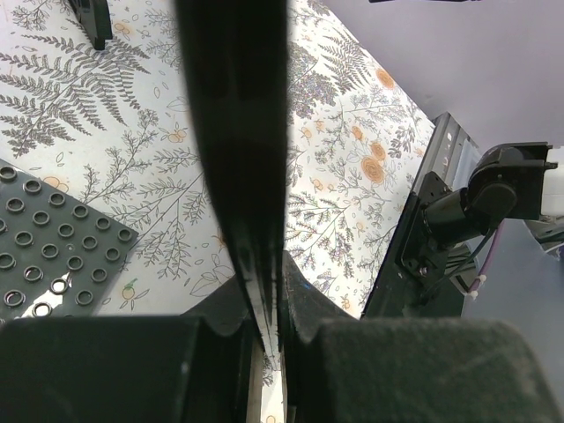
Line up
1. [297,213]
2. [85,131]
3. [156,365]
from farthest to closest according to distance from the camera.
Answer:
[297,213]
[85,131]
[156,365]

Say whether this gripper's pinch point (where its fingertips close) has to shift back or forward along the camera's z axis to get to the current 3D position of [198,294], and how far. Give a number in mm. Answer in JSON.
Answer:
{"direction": "forward", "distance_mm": 114}

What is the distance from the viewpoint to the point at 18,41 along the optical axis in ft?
0.88

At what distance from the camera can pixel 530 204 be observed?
353 mm

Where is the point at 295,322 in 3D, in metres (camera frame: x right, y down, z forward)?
(0.005, 0.024, 0.076)

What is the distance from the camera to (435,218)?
1.431ft

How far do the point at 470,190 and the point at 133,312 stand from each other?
1.187 ft

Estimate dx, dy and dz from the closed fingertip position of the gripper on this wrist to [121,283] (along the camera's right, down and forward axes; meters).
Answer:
(-0.105, 0.029, 0.088)

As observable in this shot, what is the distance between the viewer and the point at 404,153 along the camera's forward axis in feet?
1.67

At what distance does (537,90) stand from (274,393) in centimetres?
61.5

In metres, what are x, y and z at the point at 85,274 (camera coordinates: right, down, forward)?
(-0.122, 0.039, 0.222)

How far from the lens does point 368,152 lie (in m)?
0.46

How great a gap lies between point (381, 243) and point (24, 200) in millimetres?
340

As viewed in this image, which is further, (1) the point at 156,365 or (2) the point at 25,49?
(2) the point at 25,49

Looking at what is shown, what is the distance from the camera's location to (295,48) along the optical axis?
1.531 feet

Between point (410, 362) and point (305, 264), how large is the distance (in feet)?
0.98

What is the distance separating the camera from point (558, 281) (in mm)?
624

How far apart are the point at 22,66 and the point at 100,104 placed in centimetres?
5.8

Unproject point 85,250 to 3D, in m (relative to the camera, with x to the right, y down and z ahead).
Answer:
(-0.125, 0.024, 0.226)

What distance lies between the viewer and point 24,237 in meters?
0.21

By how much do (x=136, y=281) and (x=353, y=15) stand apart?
57.8cm

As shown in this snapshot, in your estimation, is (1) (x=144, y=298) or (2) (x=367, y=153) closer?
(1) (x=144, y=298)

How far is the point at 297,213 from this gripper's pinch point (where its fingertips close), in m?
0.20

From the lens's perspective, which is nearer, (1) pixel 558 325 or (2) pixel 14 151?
(2) pixel 14 151

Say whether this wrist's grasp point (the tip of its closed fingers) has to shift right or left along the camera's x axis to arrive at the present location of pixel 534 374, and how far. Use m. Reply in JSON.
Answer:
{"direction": "right", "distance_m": 0.025}

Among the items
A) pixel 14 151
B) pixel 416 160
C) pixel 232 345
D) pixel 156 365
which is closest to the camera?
pixel 156 365

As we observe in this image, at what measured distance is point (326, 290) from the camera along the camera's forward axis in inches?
13.02
